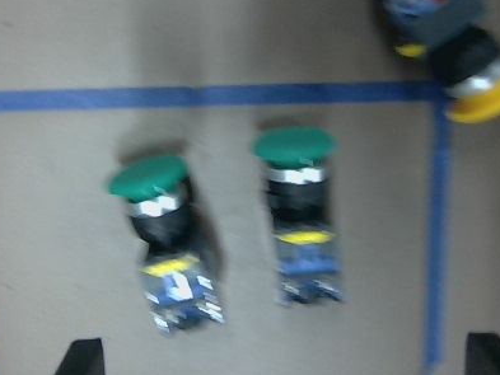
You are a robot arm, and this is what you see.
* **gripper advance to level with the green-capped button at <152, 177>:** 10.6cm.
* **L/R offset to the green-capped button at <152, 177>:** 5.0cm to the left.
* **EE-frame vertical error the green-capped button at <152, 177>:** 2.8cm up.
